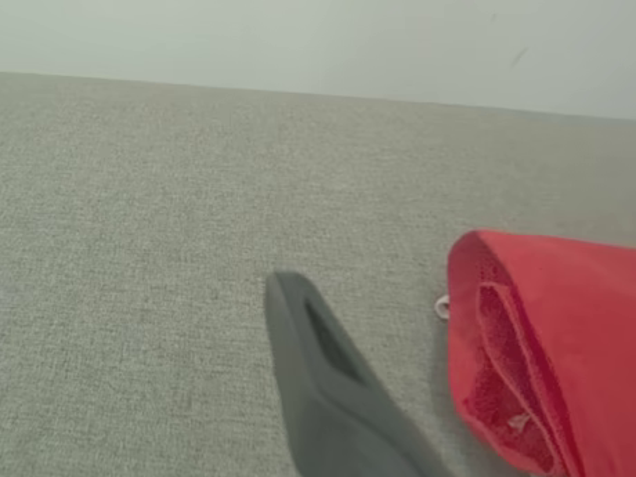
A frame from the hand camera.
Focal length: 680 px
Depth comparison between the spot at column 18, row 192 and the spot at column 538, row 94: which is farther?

the spot at column 538, row 94

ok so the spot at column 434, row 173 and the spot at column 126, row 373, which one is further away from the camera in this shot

the spot at column 434, row 173

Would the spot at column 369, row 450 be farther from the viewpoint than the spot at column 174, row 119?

no

